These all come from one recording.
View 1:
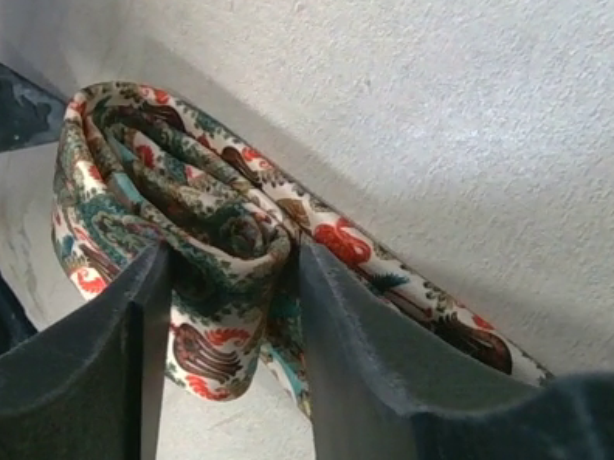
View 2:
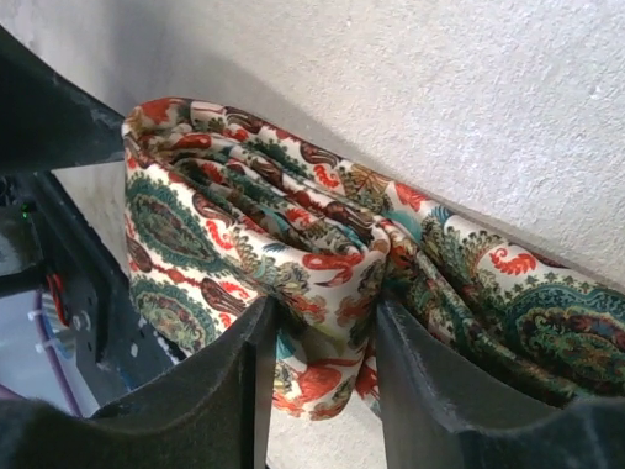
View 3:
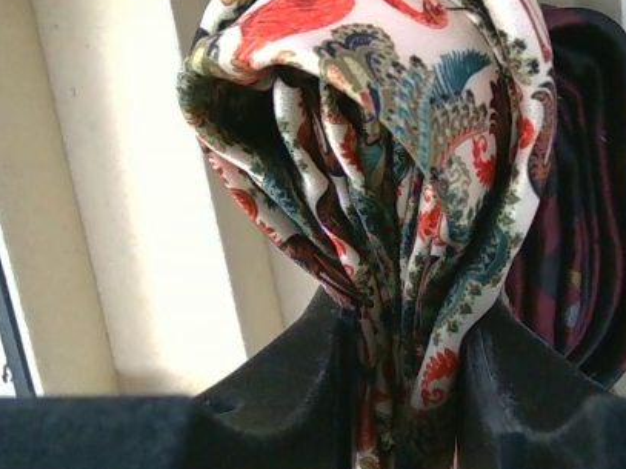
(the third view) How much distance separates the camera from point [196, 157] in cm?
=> 23 centimetres
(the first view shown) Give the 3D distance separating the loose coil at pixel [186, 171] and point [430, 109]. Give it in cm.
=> 7 centimetres
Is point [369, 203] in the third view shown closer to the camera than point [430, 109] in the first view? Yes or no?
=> Yes
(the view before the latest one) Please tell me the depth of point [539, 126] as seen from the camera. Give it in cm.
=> 11 centimetres
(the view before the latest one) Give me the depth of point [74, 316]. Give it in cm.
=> 37 centimetres
